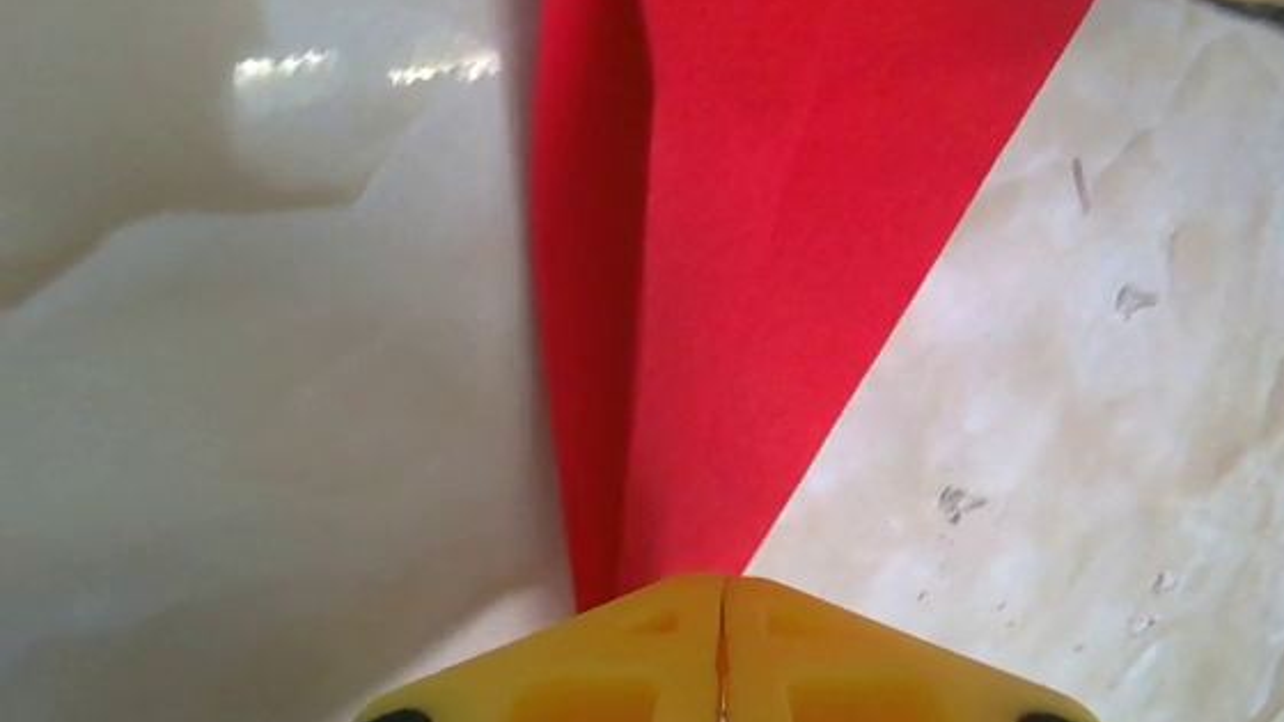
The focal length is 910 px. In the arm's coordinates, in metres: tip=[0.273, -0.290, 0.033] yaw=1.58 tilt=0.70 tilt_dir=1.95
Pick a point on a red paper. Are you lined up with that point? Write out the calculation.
Red paper: pixel (854, 30)
Where the gripper would land if lowered vertically: (638, 554)
Gap right in the image ≈ 0.032 m
Gap up in the image ≈ 0.061 m
Image right, in the arm's axes = (cos(yaw), sin(yaw)) = (cos(1.58), sin(1.58)) = (-0.009, 1.000)
Image up, in the arm's axes = (-sin(yaw), cos(yaw)) = (-1.000, -0.009)
Move = gap right × image right + gap up × image up = 0.032 × (-0.009, 1.000) + 0.061 × (-1.000, -0.009) = (-0.061, 0.031) m
New position = tip + move = (0.273, -0.290) + (-0.061, 0.031) = (0.212, -0.259) m
Distance to move = √((-0.061)² + 0.031²) = 0.068 m
Lined up (within 0.02 m)? 0.068 ≥ 0.02, so no
